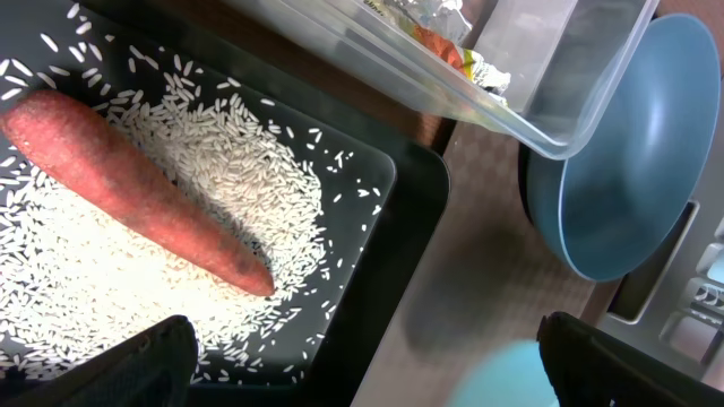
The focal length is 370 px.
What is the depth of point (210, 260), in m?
0.17
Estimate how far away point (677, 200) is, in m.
0.33
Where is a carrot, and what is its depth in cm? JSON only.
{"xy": [53, 128], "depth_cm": 12.5}
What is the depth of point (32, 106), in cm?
12.3
